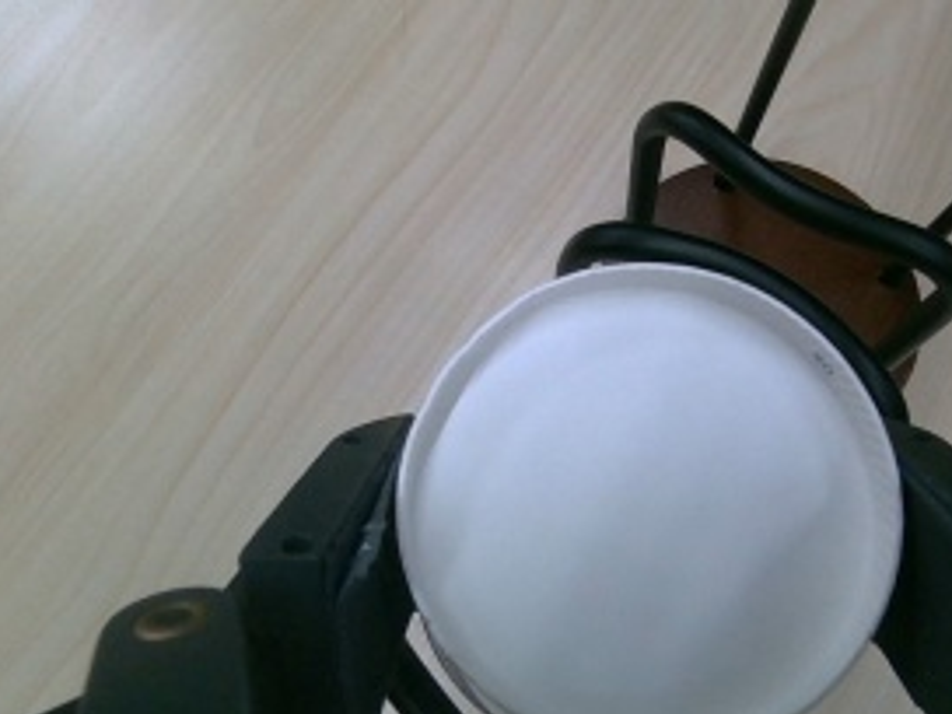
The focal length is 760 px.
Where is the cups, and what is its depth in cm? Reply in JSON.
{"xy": [645, 526], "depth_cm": 8.0}
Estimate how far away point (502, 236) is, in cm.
26.8
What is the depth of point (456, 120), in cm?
28.0
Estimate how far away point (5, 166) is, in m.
0.273
